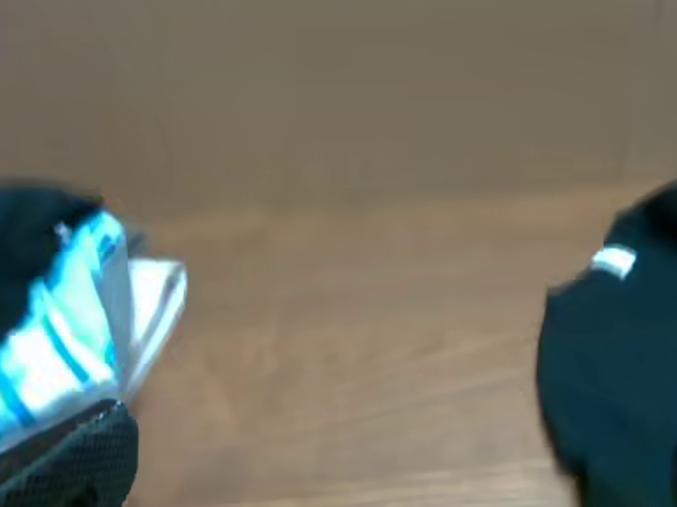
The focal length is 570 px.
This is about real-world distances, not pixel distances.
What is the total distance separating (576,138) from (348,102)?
0.27m

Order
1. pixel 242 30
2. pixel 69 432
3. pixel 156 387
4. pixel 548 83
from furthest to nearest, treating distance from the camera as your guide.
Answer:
1. pixel 548 83
2. pixel 242 30
3. pixel 156 387
4. pixel 69 432

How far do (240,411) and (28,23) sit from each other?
1.328ft

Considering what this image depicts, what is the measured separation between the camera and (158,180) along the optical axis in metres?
0.64

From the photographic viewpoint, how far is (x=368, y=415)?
399mm

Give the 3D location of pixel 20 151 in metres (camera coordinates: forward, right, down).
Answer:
(0.617, -0.321, -0.105)

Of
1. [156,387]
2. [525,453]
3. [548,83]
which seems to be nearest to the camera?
[525,453]

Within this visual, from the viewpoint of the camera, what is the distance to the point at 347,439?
0.38 meters

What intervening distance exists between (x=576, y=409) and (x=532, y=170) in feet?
1.15

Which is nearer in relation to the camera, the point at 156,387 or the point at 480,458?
the point at 480,458

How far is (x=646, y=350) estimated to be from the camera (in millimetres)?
416

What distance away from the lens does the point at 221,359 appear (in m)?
0.46

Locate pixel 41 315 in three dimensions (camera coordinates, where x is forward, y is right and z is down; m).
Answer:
(0.381, -0.184, 0.038)

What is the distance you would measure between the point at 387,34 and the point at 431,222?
0.656ft

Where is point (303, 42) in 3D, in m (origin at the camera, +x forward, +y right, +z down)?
(0.557, -0.033, -0.206)

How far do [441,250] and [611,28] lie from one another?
0.969 feet

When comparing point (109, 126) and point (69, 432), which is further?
point (109, 126)

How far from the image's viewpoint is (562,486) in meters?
0.34

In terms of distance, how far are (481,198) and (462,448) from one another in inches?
14.01

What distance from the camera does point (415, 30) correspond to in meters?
0.55

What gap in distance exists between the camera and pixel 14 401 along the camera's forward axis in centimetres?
34.4

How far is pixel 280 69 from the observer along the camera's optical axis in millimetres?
571

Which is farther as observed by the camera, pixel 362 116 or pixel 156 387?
pixel 362 116
